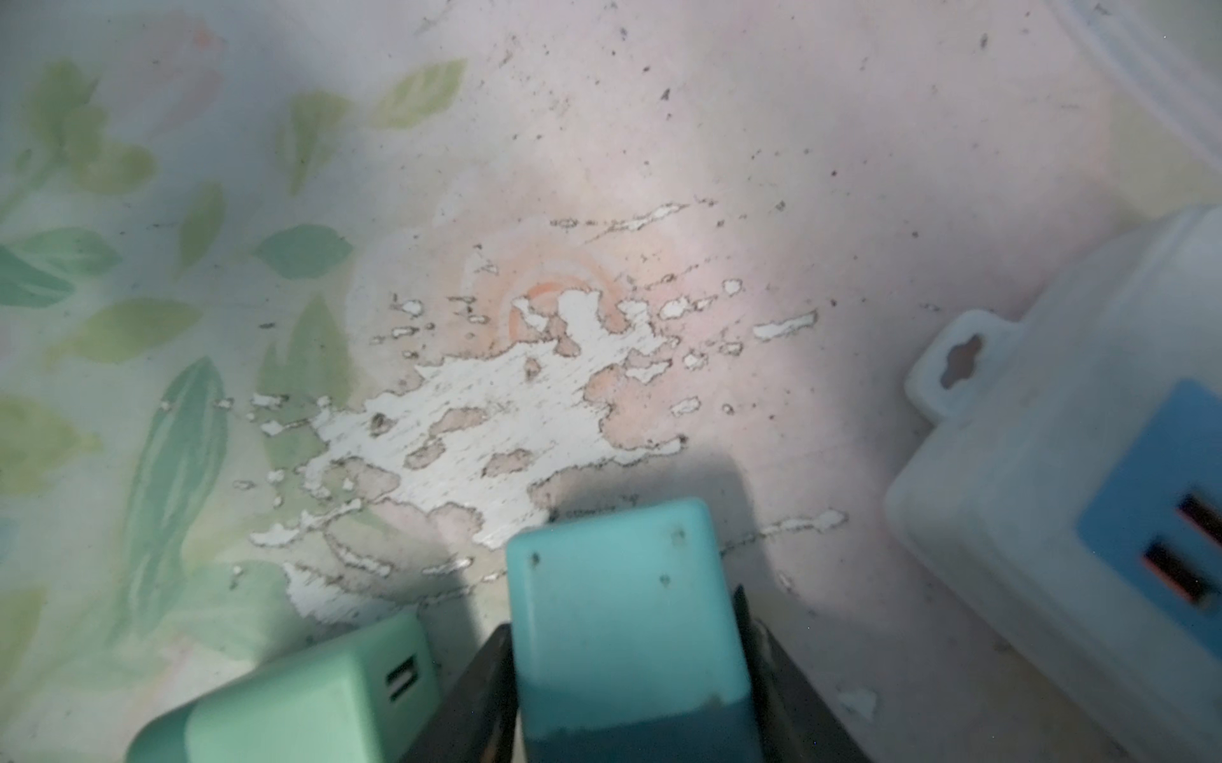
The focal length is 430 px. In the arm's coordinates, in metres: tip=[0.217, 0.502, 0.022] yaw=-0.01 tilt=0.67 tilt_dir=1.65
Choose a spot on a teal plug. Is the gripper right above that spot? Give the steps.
Teal plug: pixel (608, 574)
Where the gripper would land: (616, 645)
Offset right in the picture ≈ 0.000 m
Offset up in the picture ≈ 0.017 m
Picture right, in the arm's axes = (cos(yaw), sin(yaw)) = (cos(-0.01), sin(-0.01)) = (1.000, -0.010)
Picture up, in the arm's axes = (-sin(yaw), cos(yaw)) = (0.010, 1.000)
Move = offset right × picture right + offset up × picture up = 0.000 × (1.000, -0.010) + 0.017 × (0.010, 1.000) = (0.000, 0.017) m
New position = tip + move = (0.217, 0.502) + (0.000, 0.017) = (0.217, 0.519) m
Distance to move = √(0.000² + 0.017²) = 0.017 m
Lined up (within 0.02 m)? 0.017 < 0.02, so yes
